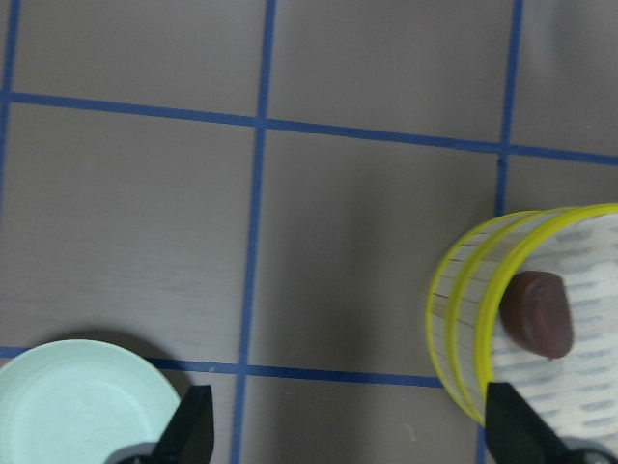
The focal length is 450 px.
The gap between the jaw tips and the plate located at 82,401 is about 36.0 cm.
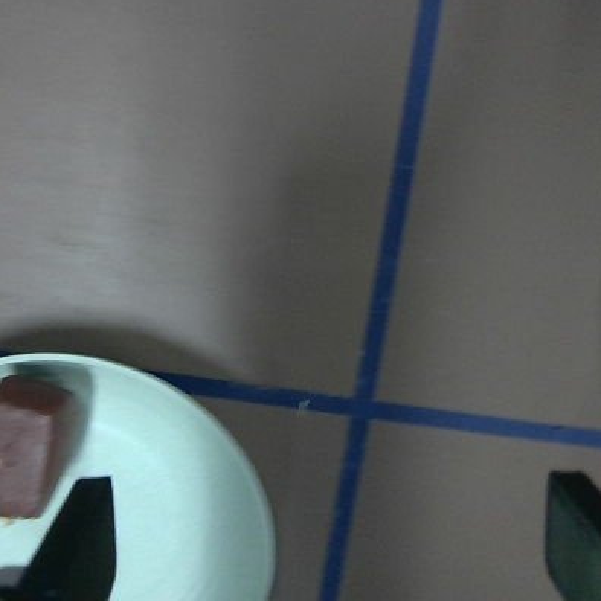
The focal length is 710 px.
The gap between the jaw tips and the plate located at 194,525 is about 22.1 cm.
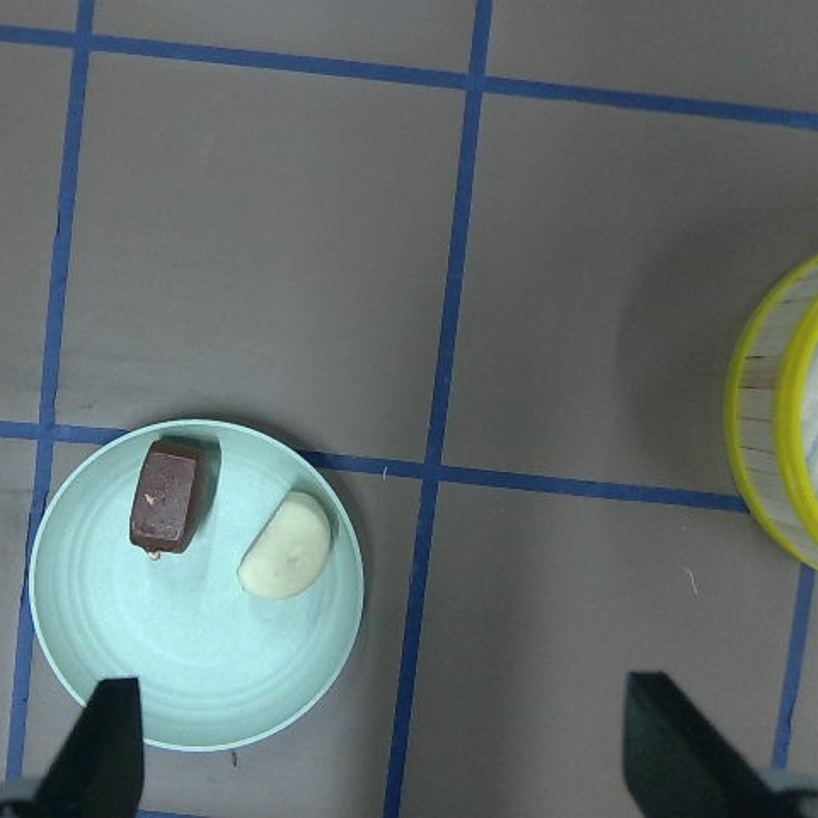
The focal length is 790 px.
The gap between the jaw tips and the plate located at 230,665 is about 35.2 cm.
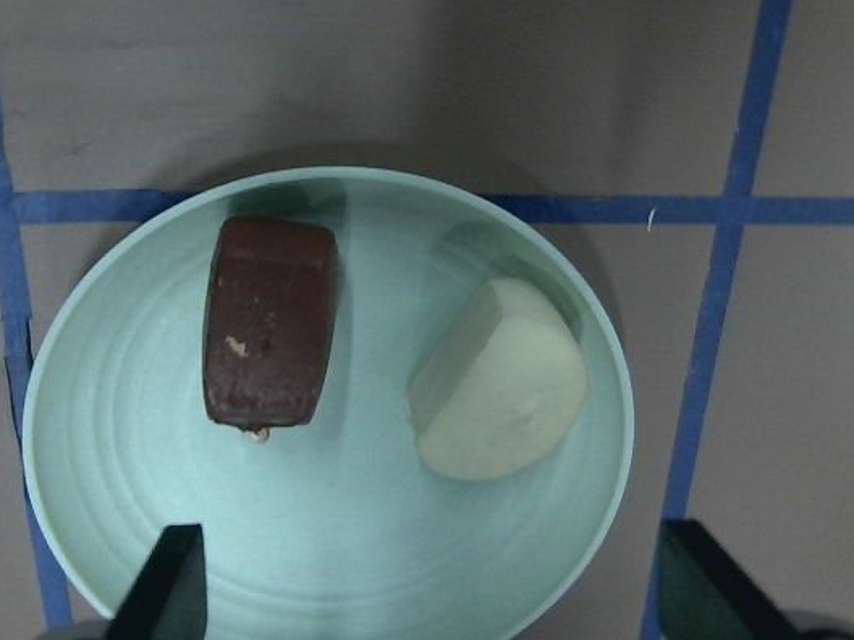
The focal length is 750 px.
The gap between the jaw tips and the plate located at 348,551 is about 13.3 cm.
